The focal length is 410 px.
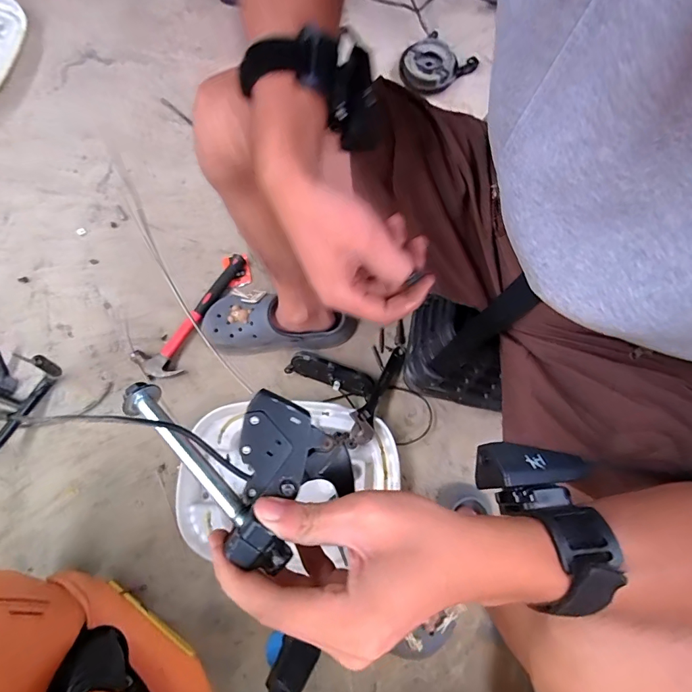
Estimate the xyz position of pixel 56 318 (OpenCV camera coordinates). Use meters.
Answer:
(-0.562, -0.054, 0.791)

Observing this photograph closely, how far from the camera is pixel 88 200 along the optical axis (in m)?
0.848

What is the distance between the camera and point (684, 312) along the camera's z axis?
254 mm

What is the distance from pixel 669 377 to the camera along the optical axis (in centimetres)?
35.7

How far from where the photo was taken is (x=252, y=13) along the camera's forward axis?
0.813 feet

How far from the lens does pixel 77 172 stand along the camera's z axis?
0.860 meters

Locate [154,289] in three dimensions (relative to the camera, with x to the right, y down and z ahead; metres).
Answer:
(-0.375, -0.110, 0.797)

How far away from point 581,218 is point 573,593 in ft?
0.754

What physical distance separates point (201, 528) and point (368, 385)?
362 millimetres

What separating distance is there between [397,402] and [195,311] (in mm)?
412

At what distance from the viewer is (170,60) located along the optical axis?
3.112 feet

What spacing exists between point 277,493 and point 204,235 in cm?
71.6

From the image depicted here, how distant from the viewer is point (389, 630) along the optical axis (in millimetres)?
183

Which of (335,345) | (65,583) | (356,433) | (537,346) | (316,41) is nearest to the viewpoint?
(316,41)

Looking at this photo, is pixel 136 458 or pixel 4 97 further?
pixel 4 97

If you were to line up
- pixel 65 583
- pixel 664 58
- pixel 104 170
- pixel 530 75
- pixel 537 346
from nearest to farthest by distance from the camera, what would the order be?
pixel 664 58
pixel 530 75
pixel 537 346
pixel 65 583
pixel 104 170

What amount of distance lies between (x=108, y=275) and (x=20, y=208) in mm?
260

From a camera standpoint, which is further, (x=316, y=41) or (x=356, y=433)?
(x=356, y=433)

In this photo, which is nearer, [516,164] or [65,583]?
[516,164]

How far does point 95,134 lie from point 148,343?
505 mm

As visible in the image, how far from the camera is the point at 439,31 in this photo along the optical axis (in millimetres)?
899

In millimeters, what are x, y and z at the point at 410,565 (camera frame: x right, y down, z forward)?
(31, 106, 197)

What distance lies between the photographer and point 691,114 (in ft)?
0.697
